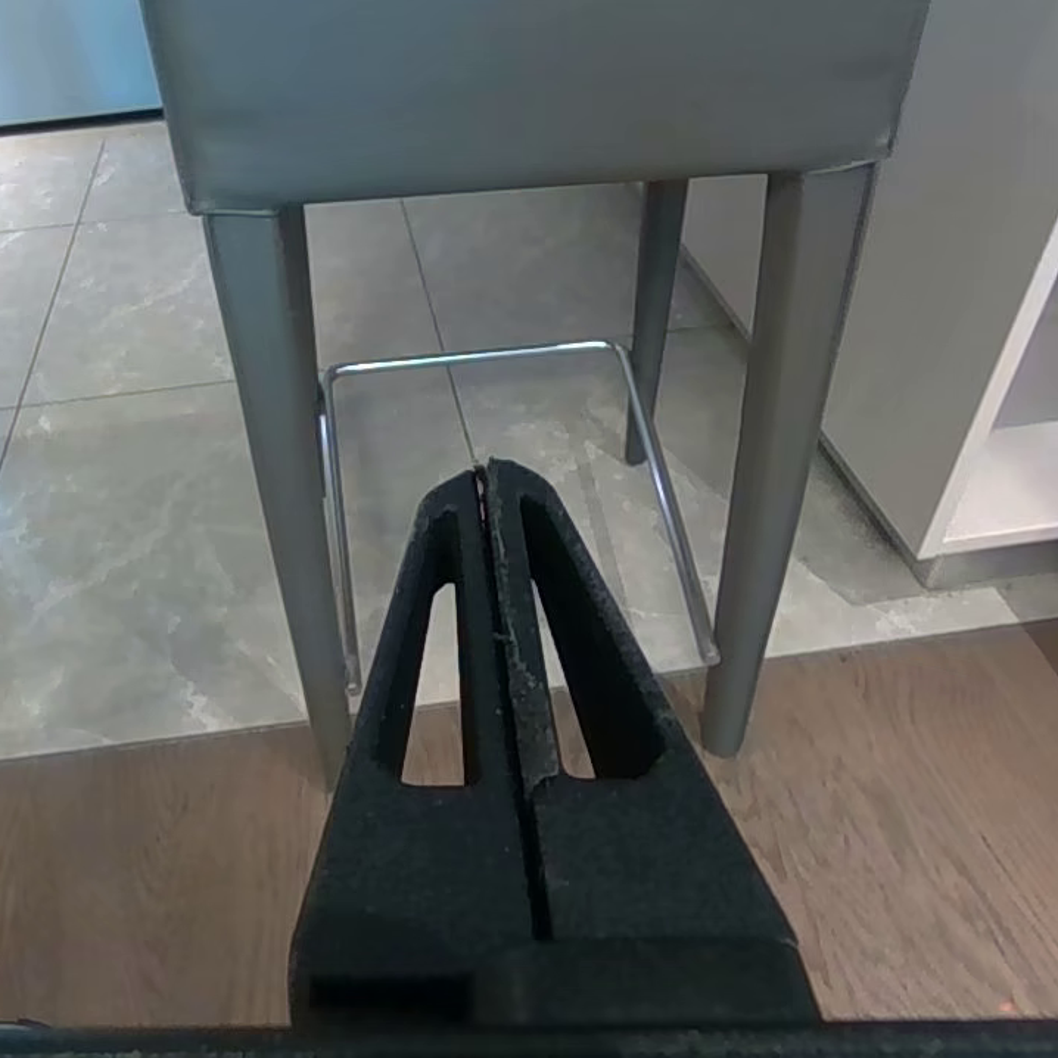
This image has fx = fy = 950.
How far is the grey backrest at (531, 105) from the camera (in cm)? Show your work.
True size ≈ 37.1 cm
Opposite edges: (165, 105), (899, 105)
Apparent size = 899 − 165 = 734 px
Distance from the camera = focal length × true size / apparent size = 950 × 37.1 / 734 = 48.0 cm
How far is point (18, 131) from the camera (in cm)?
209.1
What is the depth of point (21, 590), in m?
1.045
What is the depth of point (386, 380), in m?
1.299
